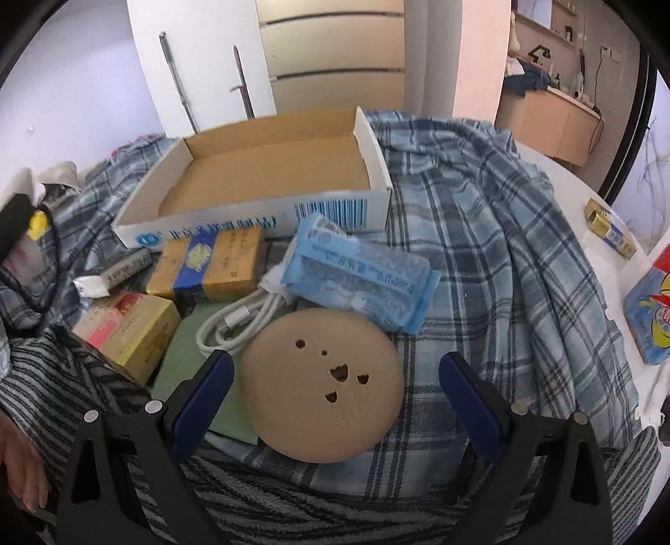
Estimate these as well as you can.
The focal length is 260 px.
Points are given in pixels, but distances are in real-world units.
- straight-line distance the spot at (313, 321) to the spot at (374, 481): 4 in
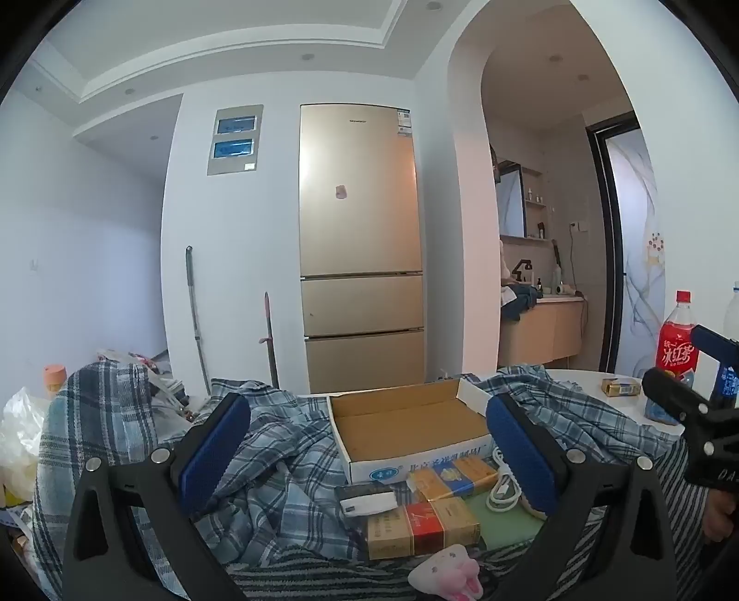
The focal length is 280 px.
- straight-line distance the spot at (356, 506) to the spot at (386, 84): 91 in
